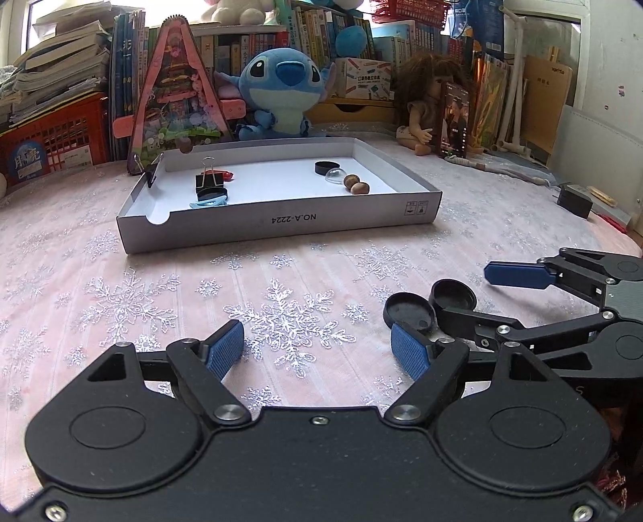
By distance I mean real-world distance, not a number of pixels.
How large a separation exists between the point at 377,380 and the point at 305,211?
14.9 centimetres

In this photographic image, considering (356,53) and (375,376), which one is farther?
(356,53)

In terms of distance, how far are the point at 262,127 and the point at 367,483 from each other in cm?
50.2

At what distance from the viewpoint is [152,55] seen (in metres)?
0.316

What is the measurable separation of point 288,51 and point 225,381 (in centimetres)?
49.9

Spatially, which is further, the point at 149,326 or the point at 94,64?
the point at 94,64

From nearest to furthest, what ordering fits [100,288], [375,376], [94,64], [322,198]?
[375,376]
[100,288]
[322,198]
[94,64]

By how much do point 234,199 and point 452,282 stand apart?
0.232m

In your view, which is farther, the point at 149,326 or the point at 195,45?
the point at 195,45

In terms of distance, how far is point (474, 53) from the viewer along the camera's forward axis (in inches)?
24.73

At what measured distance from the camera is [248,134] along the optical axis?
1.462 ft

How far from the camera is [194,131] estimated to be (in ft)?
1.394

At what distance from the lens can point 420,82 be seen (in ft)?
1.755

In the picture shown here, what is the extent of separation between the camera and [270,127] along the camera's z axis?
0.464 m

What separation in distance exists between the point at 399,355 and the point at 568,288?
5.58 inches

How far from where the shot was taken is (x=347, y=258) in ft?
0.775

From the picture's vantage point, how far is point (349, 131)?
1.975ft

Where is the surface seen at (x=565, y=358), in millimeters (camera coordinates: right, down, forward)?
(109, 47, 94)

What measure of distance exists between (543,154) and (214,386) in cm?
97.6

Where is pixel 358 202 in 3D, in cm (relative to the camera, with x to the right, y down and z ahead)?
(3.4, -4.4, 25.8)

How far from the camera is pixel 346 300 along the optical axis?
0.645ft

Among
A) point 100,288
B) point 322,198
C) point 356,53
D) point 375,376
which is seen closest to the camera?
point 375,376

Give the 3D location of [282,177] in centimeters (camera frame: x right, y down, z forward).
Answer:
(-4.8, -9.7, 37.6)
